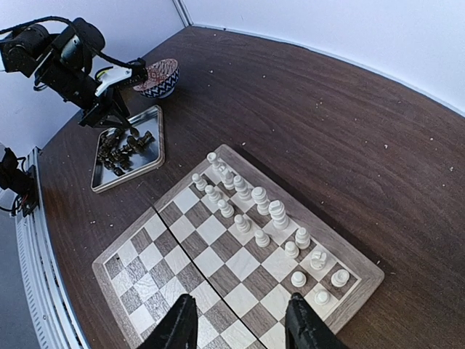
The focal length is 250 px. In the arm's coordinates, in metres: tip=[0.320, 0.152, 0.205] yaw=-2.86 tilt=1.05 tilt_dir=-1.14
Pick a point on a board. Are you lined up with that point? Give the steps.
Board: at (240, 278)
Where the gripper would land, going straight down: (280, 316)
Gap right in the picture ≈ -0.042 m
Gap up in the picture ≈ 0.045 m
Picture right, in the arm's axes = (cos(yaw), sin(yaw)) = (cos(-2.86), sin(-2.86)) = (-0.961, -0.278)
Picture up, in the arm's axes = (-sin(yaw), cos(yaw)) = (0.278, -0.961)
Move = gap right · picture right + gap up · picture up = -0.042 · (-0.961, -0.278) + 0.045 · (0.278, -0.961) = (0.053, -0.032) m
Target = tip + move = (0.320, 0.152) + (0.053, -0.032) = (0.373, 0.120) m
Length of the move = √(0.053² + (-0.032)²) = 0.062 m
Lined up (within 0.02 m)? 0.062 ≥ 0.02, so no
